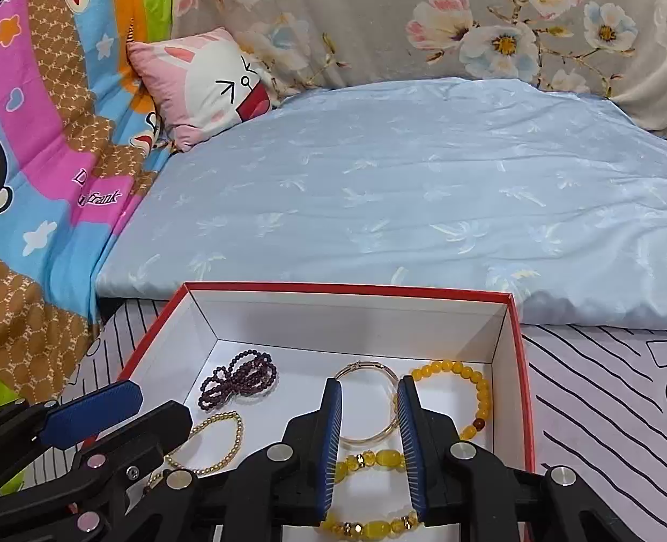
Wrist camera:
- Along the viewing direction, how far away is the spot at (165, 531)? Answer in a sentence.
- It's about 46mm away.
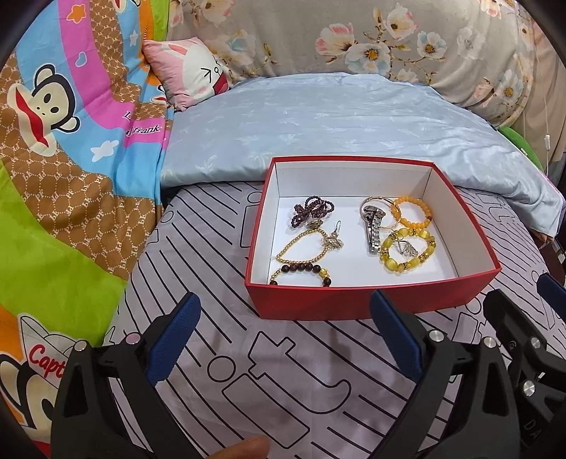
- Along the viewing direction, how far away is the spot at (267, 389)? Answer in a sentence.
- It's about 142mm away.
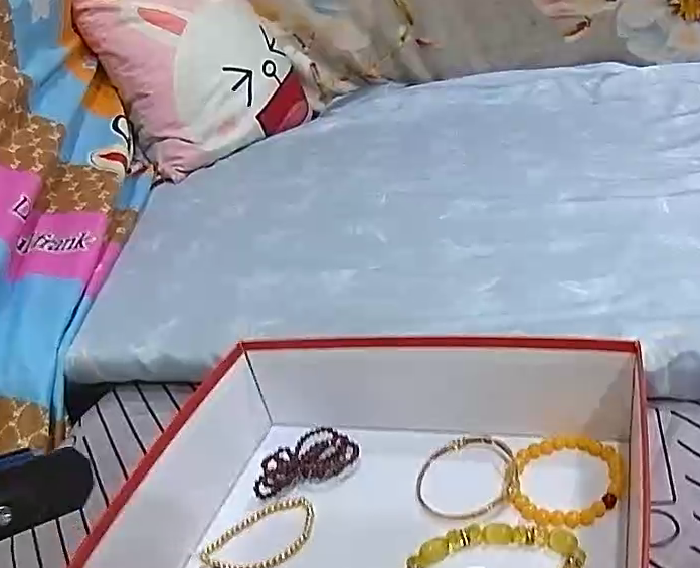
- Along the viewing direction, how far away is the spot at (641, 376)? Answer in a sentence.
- It's about 262mm away.
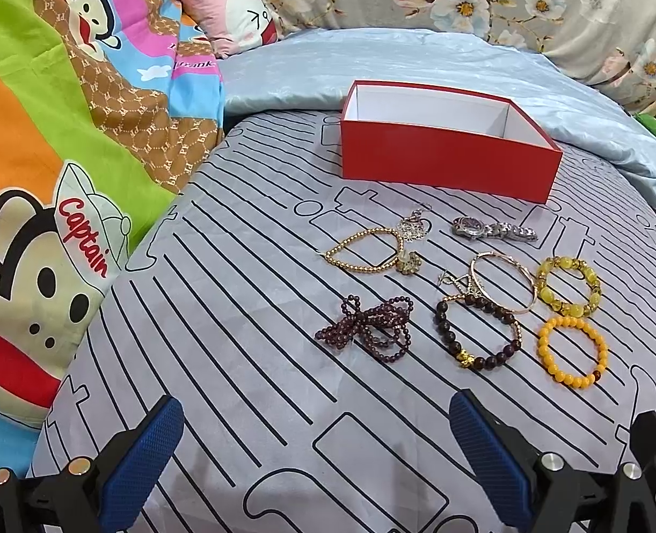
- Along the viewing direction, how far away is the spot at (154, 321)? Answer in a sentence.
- It's about 215mm away.
